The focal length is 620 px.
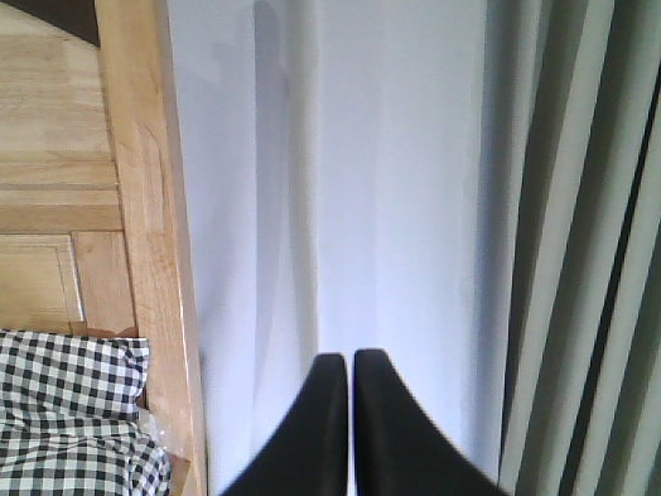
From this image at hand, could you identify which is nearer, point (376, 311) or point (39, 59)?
point (39, 59)

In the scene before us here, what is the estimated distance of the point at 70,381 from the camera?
774mm

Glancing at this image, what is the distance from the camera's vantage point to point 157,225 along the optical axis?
750mm

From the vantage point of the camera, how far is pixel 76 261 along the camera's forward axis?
77.9 centimetres

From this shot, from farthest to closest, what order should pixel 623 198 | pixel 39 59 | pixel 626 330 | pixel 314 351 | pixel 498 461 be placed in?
pixel 498 461 > pixel 626 330 > pixel 623 198 > pixel 314 351 > pixel 39 59

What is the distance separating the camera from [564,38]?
2.866 feet

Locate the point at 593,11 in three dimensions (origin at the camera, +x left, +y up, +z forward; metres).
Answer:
(-0.354, 0.318, 0.835)

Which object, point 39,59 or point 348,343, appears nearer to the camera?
point 39,59

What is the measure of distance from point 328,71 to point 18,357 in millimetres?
511

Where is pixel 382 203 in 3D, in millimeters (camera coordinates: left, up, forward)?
(-73, 61, 862)

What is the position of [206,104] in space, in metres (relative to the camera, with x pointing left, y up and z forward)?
(0.166, 0.193, 0.839)

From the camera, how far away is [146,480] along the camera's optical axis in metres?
0.745

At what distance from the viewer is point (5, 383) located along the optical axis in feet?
2.486

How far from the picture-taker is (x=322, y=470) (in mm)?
79

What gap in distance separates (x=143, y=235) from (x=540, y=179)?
1.925 feet

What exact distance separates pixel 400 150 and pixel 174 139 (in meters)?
0.295

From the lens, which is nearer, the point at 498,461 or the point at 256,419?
the point at 256,419

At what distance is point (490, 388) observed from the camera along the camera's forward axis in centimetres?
106.1

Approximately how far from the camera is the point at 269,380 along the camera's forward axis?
36.83 inches

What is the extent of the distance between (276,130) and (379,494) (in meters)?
0.797

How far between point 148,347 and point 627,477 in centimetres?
91.4

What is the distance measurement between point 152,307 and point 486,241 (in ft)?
1.653

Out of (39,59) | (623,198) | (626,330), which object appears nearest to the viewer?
(39,59)
